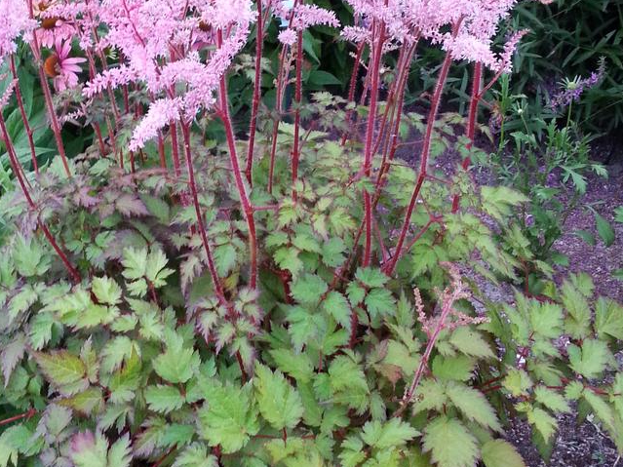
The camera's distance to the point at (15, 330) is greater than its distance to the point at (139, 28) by 5 in.
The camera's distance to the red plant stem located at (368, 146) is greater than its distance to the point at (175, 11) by 4 in.
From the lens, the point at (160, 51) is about 26 in away.
